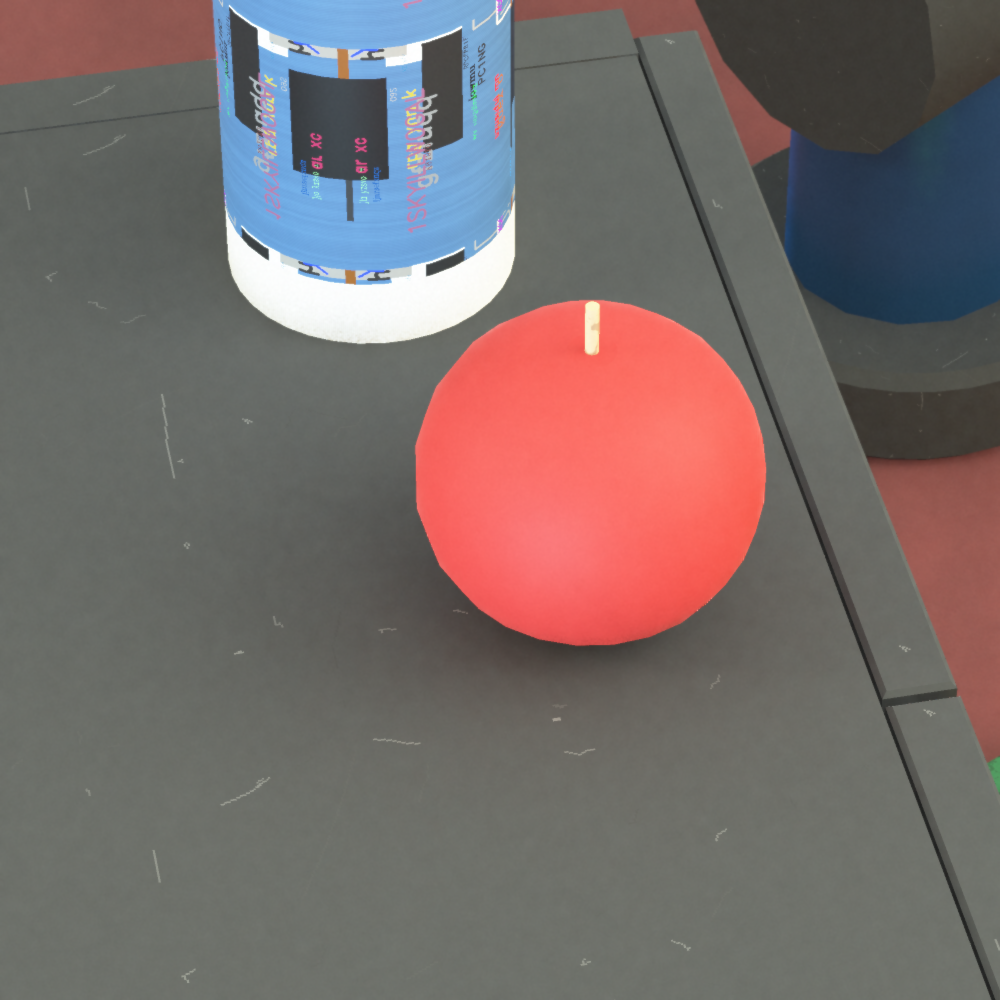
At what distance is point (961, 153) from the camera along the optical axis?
4.107 feet

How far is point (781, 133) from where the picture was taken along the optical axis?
1.420m

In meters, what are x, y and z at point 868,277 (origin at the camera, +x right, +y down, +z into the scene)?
(0.111, -0.067, 1.286)

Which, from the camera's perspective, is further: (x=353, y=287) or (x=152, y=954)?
(x=353, y=287)

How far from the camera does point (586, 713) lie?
2.505ft

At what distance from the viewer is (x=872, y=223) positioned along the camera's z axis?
127.2 centimetres

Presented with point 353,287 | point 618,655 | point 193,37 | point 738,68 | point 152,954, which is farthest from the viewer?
point 193,37

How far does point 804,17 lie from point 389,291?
1.359ft

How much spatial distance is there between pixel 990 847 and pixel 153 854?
145 mm

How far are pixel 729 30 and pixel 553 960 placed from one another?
57.0 cm

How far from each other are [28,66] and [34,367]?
24.85 inches

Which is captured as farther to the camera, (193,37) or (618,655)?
(193,37)

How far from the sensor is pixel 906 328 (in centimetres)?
129.3

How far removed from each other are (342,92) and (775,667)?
0.135 m

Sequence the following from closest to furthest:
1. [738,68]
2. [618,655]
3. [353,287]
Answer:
[618,655], [353,287], [738,68]

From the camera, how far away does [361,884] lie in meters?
0.733

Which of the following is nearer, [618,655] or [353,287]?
[618,655]

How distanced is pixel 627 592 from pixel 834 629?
0.052m

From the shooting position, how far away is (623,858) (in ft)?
2.420

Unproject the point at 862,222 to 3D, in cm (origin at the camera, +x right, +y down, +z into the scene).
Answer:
(10.8, -8.3, 127.3)

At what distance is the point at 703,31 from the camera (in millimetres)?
1462

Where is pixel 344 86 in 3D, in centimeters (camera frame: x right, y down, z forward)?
(-2.9, -7.7, 79.5)

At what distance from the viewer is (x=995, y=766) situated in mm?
1159
